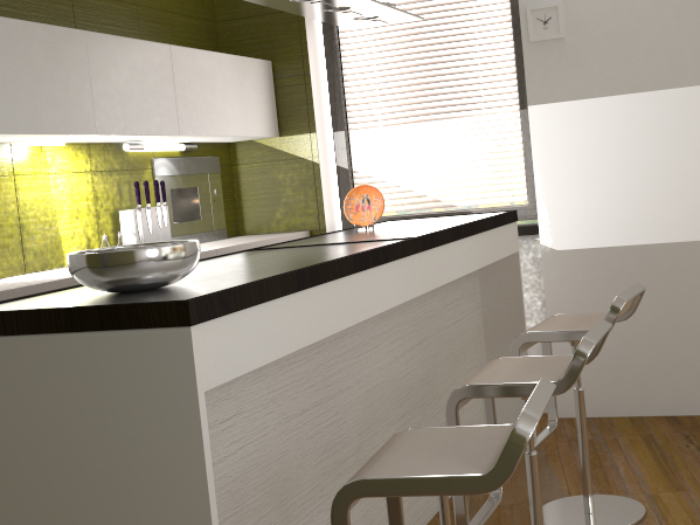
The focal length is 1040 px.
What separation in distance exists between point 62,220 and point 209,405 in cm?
233

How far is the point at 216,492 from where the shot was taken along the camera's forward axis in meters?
2.61

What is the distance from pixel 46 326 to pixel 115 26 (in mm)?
3158

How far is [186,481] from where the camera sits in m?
2.20

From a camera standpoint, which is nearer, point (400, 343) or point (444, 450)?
point (444, 450)

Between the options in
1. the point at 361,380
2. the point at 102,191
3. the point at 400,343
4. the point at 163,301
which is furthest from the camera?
the point at 102,191

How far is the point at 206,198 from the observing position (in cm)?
579

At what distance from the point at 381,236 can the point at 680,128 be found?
202 cm

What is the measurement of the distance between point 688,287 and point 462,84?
5.48 ft

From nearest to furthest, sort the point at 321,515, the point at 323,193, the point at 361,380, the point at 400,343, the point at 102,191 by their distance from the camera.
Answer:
the point at 321,515, the point at 361,380, the point at 400,343, the point at 102,191, the point at 323,193

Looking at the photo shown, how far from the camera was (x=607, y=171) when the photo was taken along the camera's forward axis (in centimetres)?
517

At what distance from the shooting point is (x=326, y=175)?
597 centimetres

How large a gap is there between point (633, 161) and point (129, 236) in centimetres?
249

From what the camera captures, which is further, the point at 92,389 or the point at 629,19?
the point at 629,19

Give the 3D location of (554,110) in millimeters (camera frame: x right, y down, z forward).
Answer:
(1049, -780, 5237)

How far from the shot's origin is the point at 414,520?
3891 mm

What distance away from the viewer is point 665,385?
5.18m

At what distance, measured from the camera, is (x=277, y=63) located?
5.91m

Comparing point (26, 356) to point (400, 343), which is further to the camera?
point (400, 343)

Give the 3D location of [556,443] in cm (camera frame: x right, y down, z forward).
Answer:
(99, 87, 493)

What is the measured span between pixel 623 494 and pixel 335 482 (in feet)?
4.66

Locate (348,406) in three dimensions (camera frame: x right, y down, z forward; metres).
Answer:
(0.00, 0.47, 3.39)

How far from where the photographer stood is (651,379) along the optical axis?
5.20m
